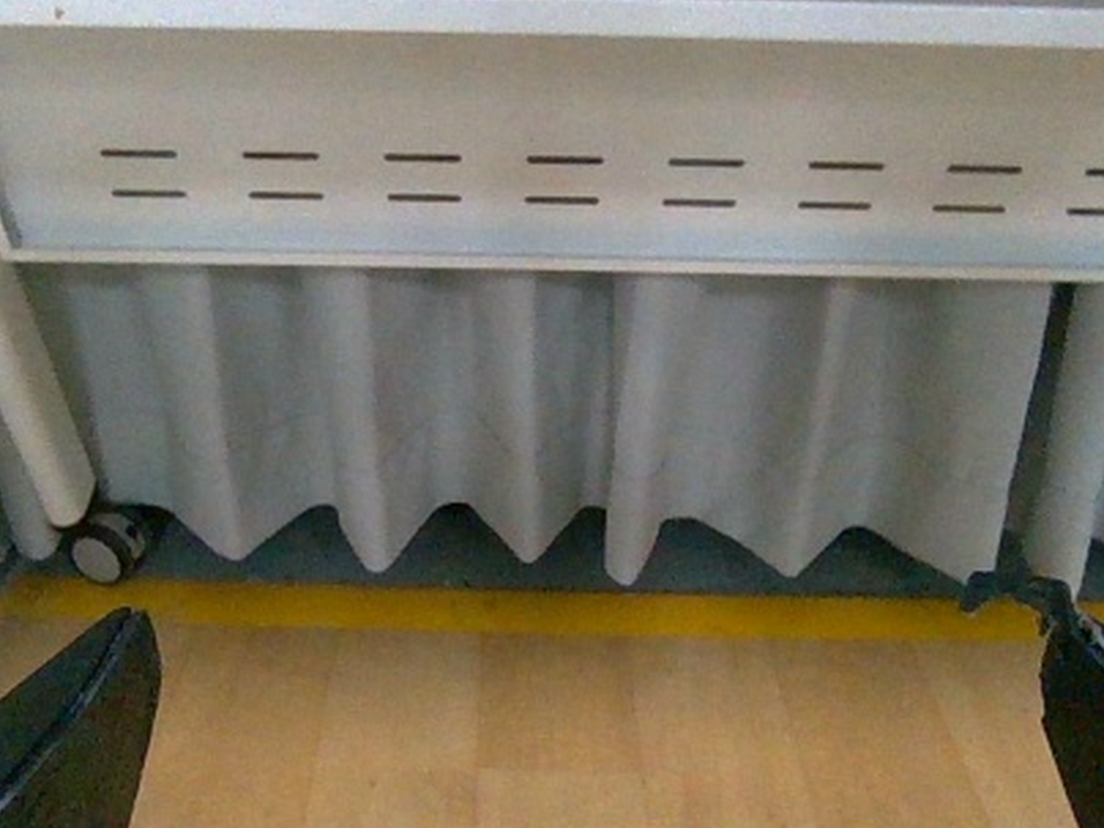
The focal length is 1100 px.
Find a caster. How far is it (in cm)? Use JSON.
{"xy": [113, 536], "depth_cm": 88.8}
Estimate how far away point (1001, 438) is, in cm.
81.1
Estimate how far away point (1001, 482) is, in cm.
82.4
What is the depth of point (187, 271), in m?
0.791
